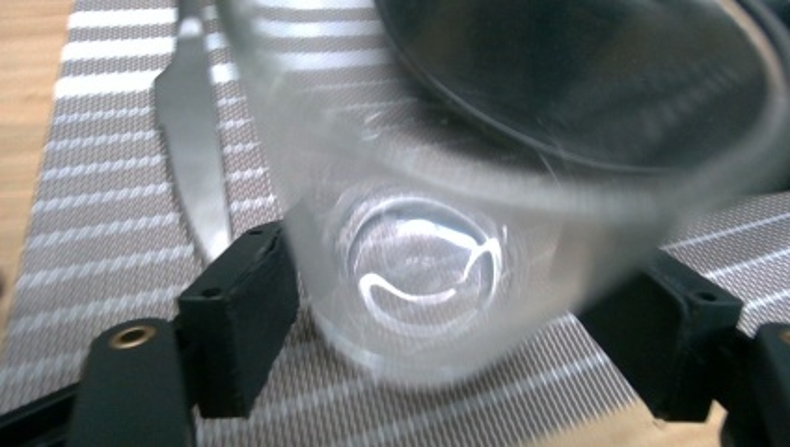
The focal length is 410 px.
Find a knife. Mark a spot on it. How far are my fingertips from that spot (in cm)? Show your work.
Where the fingertips would meet: at (429, 250), depth: about 11.4 cm
Knife: at (181, 84), depth: about 15.6 cm
Forward = object depth - fingertip depth = 15.6 - 11.4 = 4.2 cm
Right of the fingertips: about -9.2 cm
Down from the fingertips: about -6.1 cm
Distance = sqrt(forward^2 + right^2 + down^2) = sqrt(4.2^2 + (-9.2)^2 + (-6.1)^2) = 11.8 cm
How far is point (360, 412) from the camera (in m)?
0.100
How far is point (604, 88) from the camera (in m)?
0.172
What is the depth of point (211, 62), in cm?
16.5
